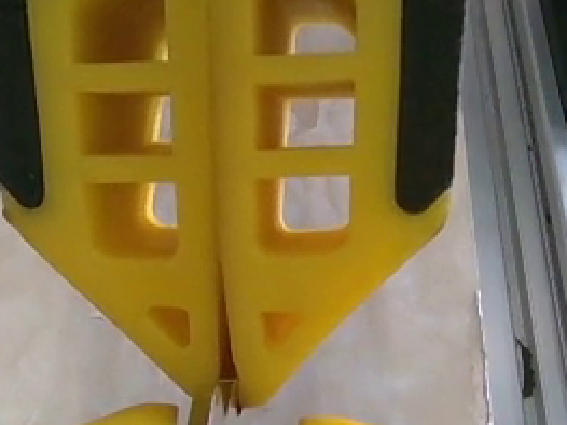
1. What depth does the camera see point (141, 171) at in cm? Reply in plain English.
The camera depth at point (141, 171) is 9.4 centimetres.
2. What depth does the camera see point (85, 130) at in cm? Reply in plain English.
The camera depth at point (85, 130) is 9.3 centimetres.
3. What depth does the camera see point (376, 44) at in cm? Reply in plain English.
The camera depth at point (376, 44) is 8.5 centimetres.
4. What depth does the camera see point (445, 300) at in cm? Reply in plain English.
The camera depth at point (445, 300) is 33.1 centimetres.
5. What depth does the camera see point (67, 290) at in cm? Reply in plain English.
The camera depth at point (67, 290) is 31.7 centimetres.
